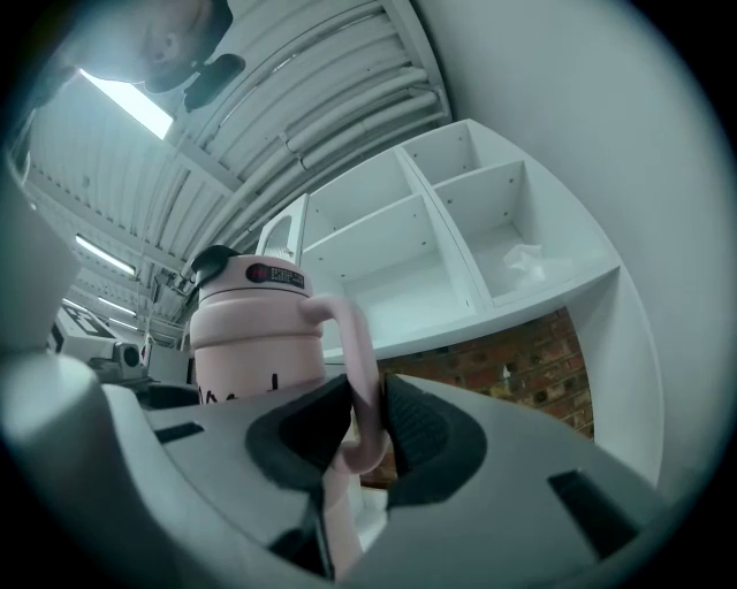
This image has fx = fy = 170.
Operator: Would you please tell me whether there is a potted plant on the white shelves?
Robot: No, there isn't.
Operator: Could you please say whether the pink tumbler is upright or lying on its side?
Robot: Upright
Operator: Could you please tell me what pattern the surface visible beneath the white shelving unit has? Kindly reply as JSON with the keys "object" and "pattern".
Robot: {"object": "surface beneath the white shelving unit", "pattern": "brick"}
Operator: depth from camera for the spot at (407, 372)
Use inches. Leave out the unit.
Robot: 20.6
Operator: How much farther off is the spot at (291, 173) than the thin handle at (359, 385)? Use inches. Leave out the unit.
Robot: 37.1
